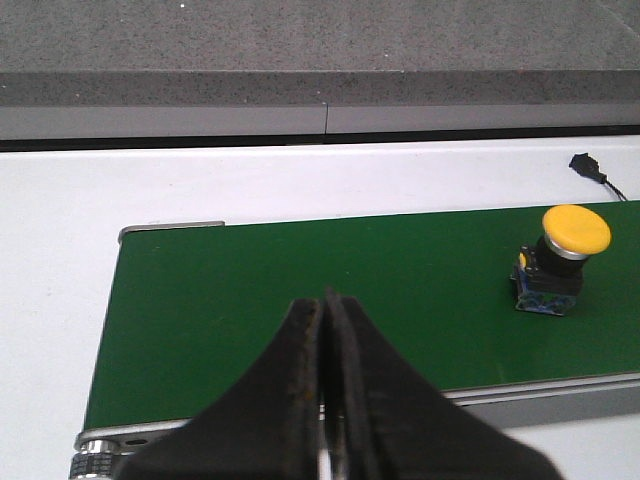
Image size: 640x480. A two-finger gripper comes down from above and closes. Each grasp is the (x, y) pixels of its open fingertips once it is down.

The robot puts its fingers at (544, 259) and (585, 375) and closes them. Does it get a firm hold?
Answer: No

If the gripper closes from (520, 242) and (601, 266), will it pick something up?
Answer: Yes

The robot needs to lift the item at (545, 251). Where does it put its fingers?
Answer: [[513, 235], [607, 282]]

